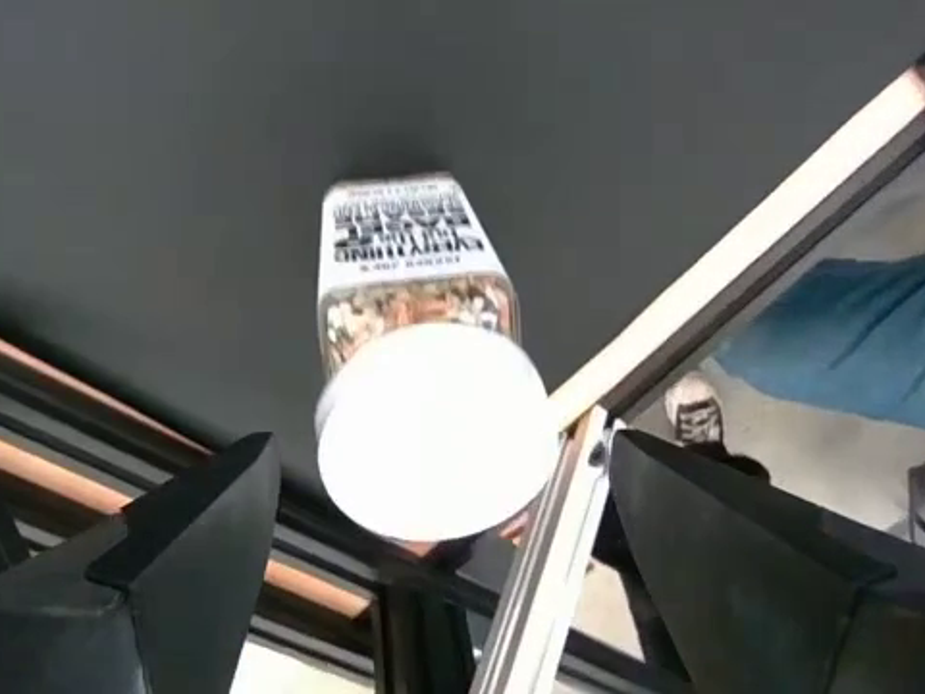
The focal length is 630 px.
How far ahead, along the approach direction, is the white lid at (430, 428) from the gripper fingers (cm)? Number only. 0.7
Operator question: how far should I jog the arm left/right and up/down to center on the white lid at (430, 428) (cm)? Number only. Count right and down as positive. (-0.1, -0.3)
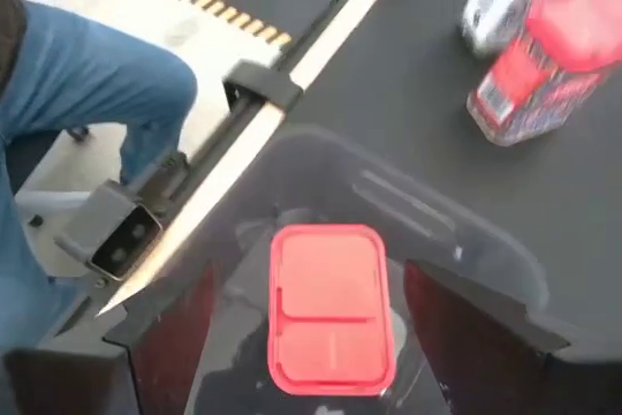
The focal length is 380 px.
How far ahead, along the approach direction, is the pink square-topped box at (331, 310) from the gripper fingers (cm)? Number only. 2.6
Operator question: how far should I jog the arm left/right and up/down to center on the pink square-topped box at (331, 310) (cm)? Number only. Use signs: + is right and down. (1.1, 3.2)
